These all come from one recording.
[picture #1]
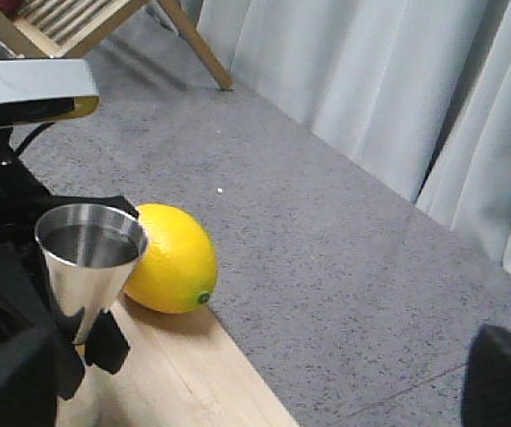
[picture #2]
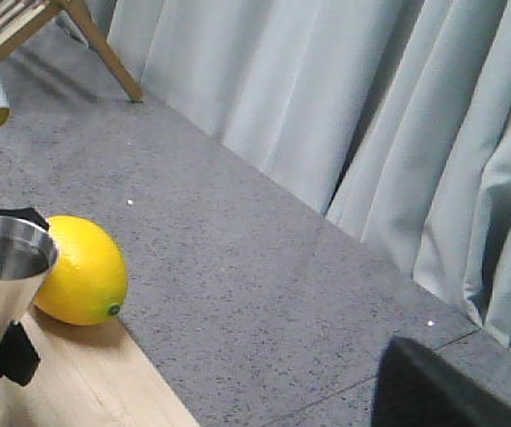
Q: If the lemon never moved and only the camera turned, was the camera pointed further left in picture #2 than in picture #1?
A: no
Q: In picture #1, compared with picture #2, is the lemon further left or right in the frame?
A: right
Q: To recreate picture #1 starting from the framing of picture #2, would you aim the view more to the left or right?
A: left
